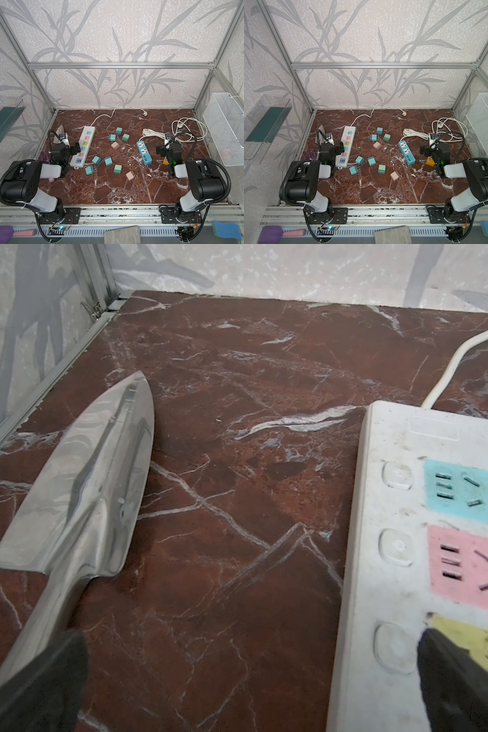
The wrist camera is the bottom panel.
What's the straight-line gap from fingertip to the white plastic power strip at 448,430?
I estimate 17.9 cm.
